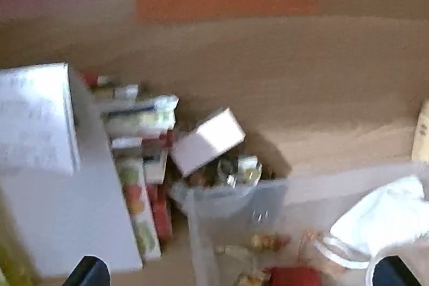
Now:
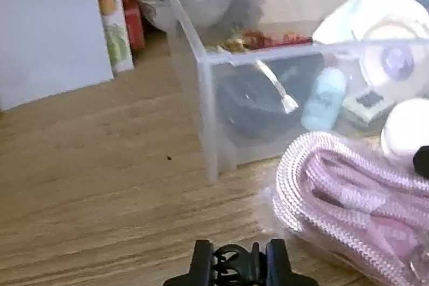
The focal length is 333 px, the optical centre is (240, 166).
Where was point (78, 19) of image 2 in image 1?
[109, 219]
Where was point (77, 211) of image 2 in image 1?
out of view
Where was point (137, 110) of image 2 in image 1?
out of view
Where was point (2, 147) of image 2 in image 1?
out of view
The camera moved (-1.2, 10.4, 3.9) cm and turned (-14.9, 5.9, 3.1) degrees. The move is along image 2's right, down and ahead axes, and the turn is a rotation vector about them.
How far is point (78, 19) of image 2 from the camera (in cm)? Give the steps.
In image 1: (109, 219)
Lens distortion: too large to triangulate
Depth ≈ 23.0 cm
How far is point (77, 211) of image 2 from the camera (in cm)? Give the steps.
In image 1: out of view, so can't triangulate
Depth ≈ 17.5 cm
